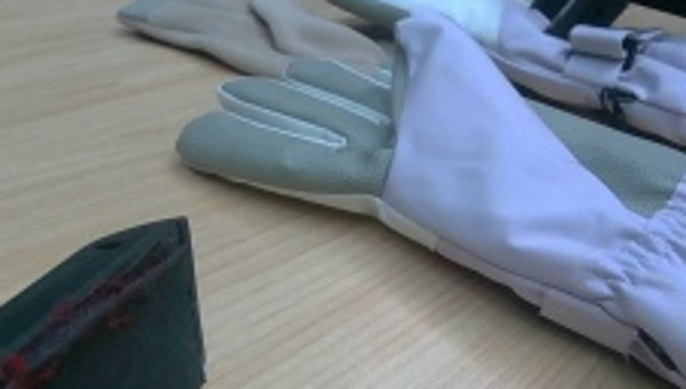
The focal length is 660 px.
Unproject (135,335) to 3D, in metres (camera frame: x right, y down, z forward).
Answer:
(-0.022, 0.015, 0.073)

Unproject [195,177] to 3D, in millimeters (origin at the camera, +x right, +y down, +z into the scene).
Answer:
(-55, -6, 267)

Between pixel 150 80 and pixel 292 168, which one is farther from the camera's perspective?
pixel 150 80

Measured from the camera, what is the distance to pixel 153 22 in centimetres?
39.5

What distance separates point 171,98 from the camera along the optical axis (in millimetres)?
334

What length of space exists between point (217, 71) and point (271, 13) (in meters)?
0.04

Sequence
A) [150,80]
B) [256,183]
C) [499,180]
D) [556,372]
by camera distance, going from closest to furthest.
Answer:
[556,372]
[499,180]
[256,183]
[150,80]

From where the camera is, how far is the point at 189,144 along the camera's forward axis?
260 mm

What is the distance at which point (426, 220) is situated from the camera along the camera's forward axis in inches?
8.15

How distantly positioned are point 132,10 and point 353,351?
29.1 centimetres

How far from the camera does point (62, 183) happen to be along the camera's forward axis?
0.26 metres

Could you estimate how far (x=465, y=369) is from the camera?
0.578 feet

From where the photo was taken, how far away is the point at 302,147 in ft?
0.78

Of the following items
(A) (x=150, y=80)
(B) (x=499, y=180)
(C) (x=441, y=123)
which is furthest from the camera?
(A) (x=150, y=80)

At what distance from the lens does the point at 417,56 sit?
0.23 metres

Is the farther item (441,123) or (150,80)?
(150,80)

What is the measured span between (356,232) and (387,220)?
0.058ft

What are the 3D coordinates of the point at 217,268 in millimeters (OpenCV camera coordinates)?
(-39, 24, 217)

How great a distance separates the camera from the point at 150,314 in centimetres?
7.6

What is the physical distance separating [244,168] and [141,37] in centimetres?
19.7

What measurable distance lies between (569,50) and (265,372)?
0.733 ft

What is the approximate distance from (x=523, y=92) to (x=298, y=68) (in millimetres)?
123

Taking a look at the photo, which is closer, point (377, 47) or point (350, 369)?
point (350, 369)
